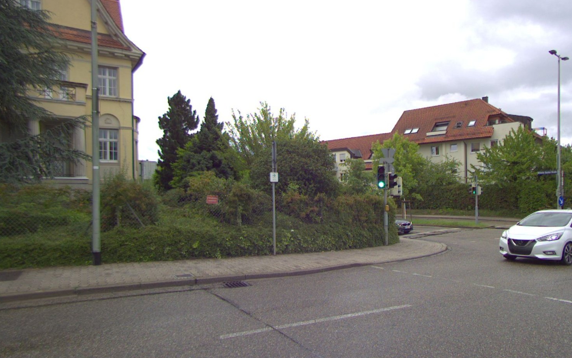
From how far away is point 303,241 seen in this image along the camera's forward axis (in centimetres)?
1133

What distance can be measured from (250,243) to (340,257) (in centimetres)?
243

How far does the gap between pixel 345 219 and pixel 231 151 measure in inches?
263

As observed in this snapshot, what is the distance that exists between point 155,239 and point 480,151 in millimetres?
37345

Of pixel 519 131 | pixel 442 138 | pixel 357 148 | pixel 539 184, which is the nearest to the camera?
pixel 539 184

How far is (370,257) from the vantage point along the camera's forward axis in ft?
33.8

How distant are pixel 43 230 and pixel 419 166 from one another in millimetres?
40968

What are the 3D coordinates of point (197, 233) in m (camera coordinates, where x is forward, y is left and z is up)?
(9.61, 2.20, -1.31)

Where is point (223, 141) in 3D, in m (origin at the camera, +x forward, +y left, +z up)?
(17.03, 2.71, 1.55)

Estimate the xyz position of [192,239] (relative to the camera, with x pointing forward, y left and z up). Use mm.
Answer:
(9465, 2284, -1434)

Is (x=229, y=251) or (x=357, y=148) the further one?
(x=357, y=148)

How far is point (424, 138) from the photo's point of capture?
159 ft

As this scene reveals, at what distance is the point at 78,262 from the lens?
8.34 m

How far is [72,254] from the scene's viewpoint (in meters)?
8.38

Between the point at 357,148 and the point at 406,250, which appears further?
the point at 357,148

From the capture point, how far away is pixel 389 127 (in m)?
55.3

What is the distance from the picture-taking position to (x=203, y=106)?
67.5 ft

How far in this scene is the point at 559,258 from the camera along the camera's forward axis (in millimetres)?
10135

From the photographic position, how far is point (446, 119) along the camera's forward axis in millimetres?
50061

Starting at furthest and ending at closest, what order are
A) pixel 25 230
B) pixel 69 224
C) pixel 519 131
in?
1. pixel 519 131
2. pixel 69 224
3. pixel 25 230

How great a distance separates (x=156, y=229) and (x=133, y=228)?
1.61ft

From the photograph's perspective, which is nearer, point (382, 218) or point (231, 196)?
point (231, 196)

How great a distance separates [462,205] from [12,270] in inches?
1561
